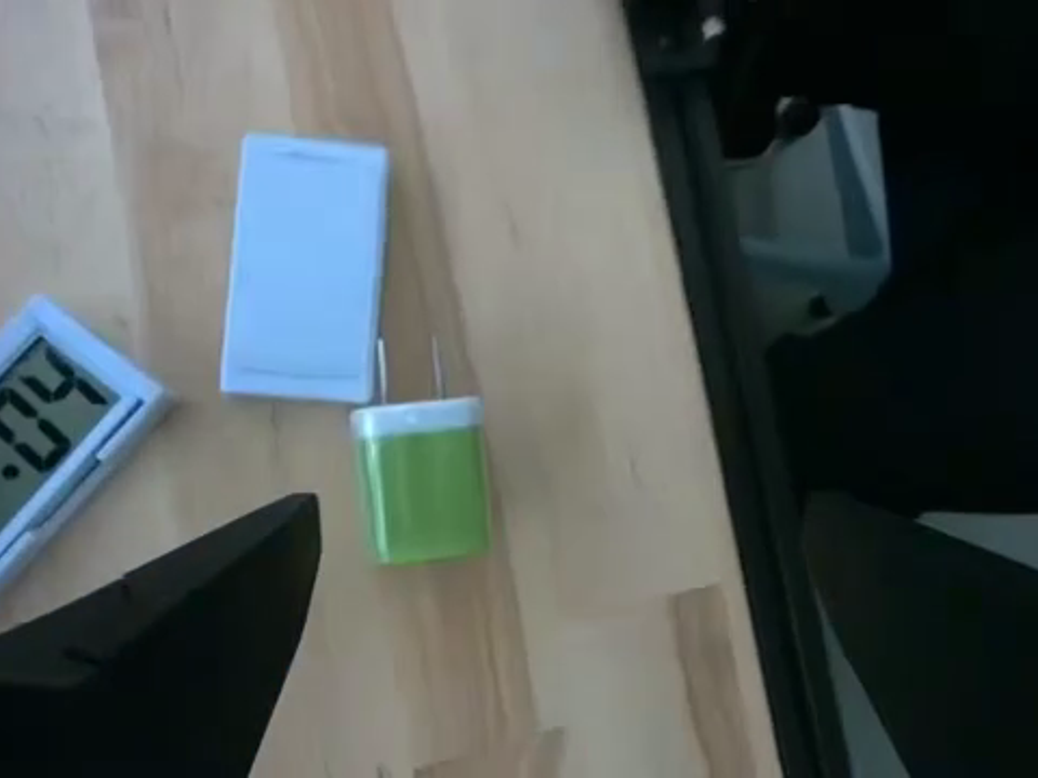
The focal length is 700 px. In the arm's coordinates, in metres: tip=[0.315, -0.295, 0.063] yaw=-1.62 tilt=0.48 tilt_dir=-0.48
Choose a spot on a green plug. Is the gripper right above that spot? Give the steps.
Green plug: at (422, 480)
Spot straight below the gripper: (484, 494)
Error right in the image ≈ -0.019 m
Error up in the image ≈ 0.004 m
Image right, in the arm's axes = (cos(yaw), sin(yaw)) = (cos(-1.62), sin(-1.62)) = (-0.049, -0.999)
Image up, in the arm's axes = (-sin(yaw), cos(yaw)) = (0.999, -0.049)
Move = error right * image right + error up * image up = -0.019 * (-0.049, -0.999) + 0.004 * (0.999, -0.049) = (0.005, 0.019) m
Target = tip + move = (0.315, -0.295) + (0.005, 0.019) = (0.320, -0.276) m
Distance to move = sqrt(0.005^2 + 0.019^2) = 0.01965 m
Lined up (within 0.02 m)? 0.01965 < 0.02, so yes
